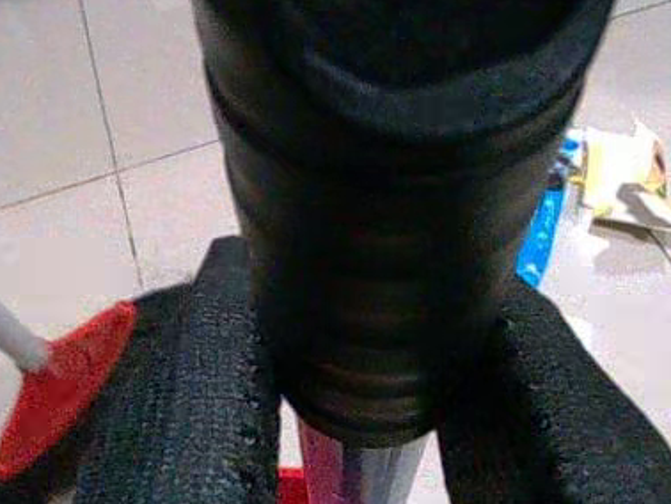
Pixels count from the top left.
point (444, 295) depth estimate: 0.062 m.
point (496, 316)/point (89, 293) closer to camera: Point (496, 316).
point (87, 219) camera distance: 0.855 m.
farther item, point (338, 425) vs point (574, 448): Point (338, 425).
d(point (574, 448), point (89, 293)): 0.800 m.
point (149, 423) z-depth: 0.061 m.
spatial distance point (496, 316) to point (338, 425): 0.023 m.
